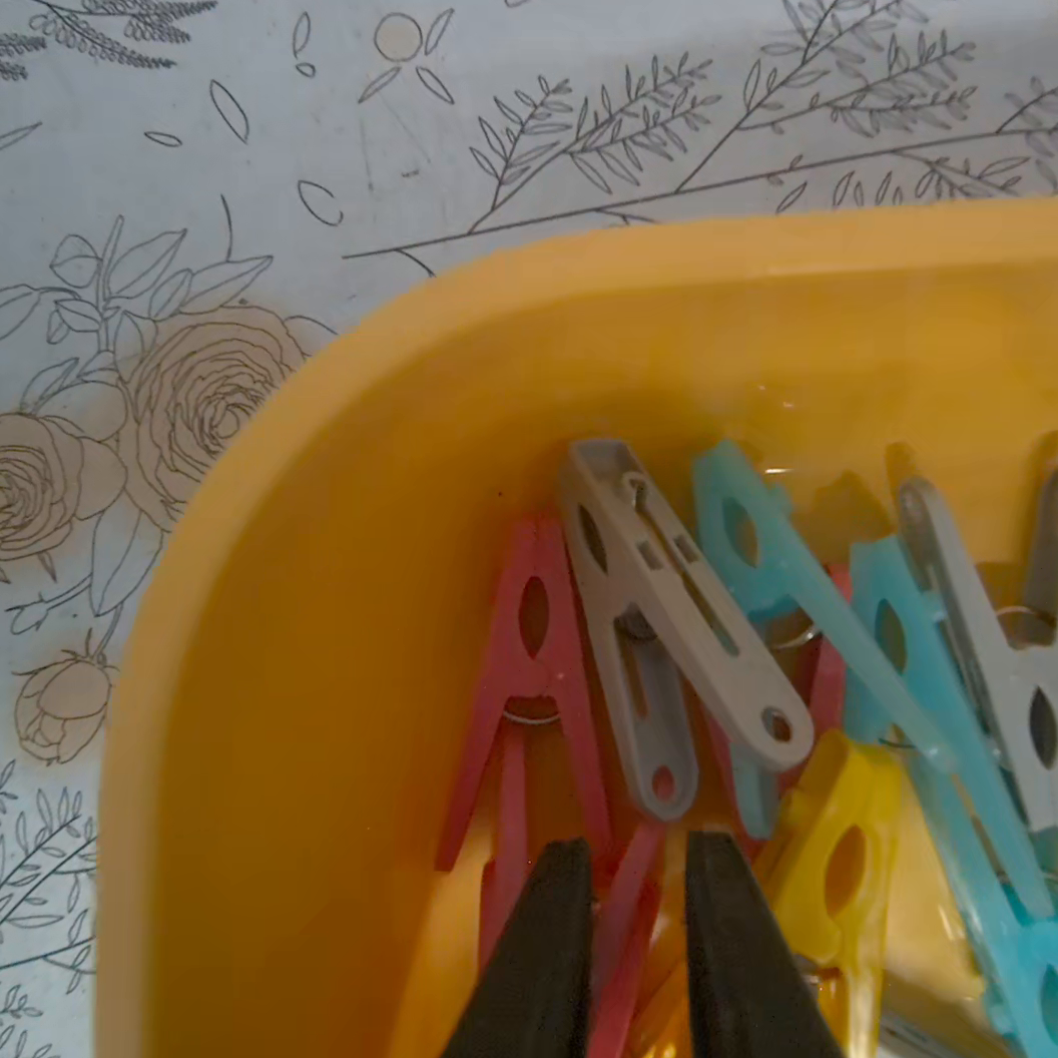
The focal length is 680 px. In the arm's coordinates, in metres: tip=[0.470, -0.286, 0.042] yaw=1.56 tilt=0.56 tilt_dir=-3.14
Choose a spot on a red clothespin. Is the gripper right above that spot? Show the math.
Red clothespin: pixel (540, 671)
Going straight down, the gripper lands at: (624, 817)
Gap right in the image: about -0.014 m
Gap up in the image: about 0.021 m
Image right, in the arm's axes = (cos(yaw), sin(yaw)) = (cos(1.56), sin(1.56)) = (0.011, 1.000)
Image up, in the arm's axes = (-sin(yaw), cos(yaw)) = (-1.000, 0.011)
Move = gap right * image right + gap up * image up = -0.014 * (0.011, 1.000) + 0.021 * (-1.000, 0.011) = (-0.021, -0.014) m
Target = tip + move = (0.470, -0.286) + (-0.021, -0.014) = (0.449, -0.300) m
Distance to move = sqrt((-0.021)^2 + (-0.014)^2) = 0.025 m
Lined up (within 0.02 m)? 0.025 >= 0.02, so no
